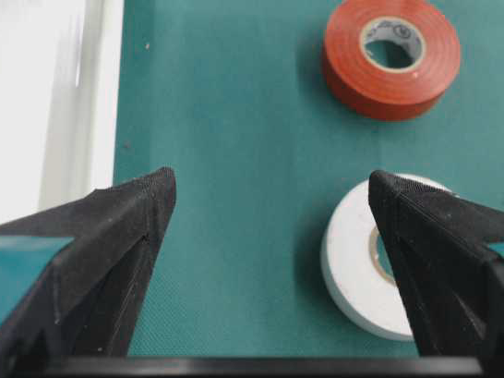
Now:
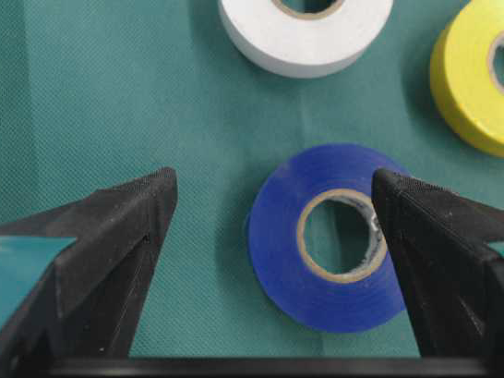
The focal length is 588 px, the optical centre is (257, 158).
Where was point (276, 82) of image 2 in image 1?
[373, 343]
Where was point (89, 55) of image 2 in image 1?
[199, 302]
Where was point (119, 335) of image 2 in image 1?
on the gripper
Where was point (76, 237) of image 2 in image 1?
on the gripper
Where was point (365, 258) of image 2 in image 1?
out of view
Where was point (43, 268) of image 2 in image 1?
on the gripper
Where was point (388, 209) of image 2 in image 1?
on the gripper
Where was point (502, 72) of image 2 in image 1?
out of view
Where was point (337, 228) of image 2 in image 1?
out of view
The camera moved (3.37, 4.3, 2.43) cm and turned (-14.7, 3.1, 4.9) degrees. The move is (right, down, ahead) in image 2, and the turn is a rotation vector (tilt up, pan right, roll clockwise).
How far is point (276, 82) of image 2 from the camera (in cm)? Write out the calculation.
Same point in image 1: (373, 343)
Lens distortion: small
Without the rotation = (373, 343) rotated by (14.7, -3.1, -4.9) degrees = (344, 177)
Parallax in y = 177 - 82 = 95 px
Pixels from centre = 177 - 158 = 19 px
Depth = (focal length · move down - pixels from centre · move ahead) / parallax = (588 · 4.3 - 19 · 2.43) / 95 = (2528.4 - 46.17) / 95 = 2482.23 / 95 = 26.1 cm
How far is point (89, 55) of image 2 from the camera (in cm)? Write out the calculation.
Same point in image 1: (199, 302)
Lens distortion: small
Without the rotation = (199, 302) rotated by (14.7, -3.1, -4.9) degrees = (175, 155)
Parallax in y = 155 - 55 = 100 px
Pixels from centre = 155 - 158 = -3 px
Depth = (focal length · move down - pixels from centre · move ahead) / parallax = (588 · 4.3 - (-3) · 2.43) / 100 = (2528.4 - (-7.29)) / 100 = 2535.69 / 100 = 25.4 cm
